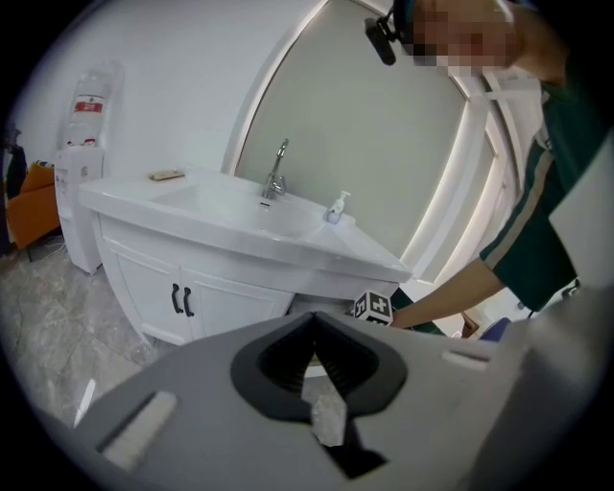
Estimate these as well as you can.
Measure the straight-line distance from the faucet located at (270, 188) to the cabinet doors located at (183, 300). No need to be exact. Tell me briefly. Answer: Close to 53 cm.
Please report the distance between the lens and the cabinet doors located at (183, 300). No need to be exact. Answer in a sentence. Answer: I'd estimate 30 cm.
Depth of the faucet located at (270, 188) from the viewer? No need to be exact. Answer in a sentence. Answer: It's about 60 cm away.
The surface at (354, 141) is it farther from camera than the surface at (368, 196)? True or false? Answer: false
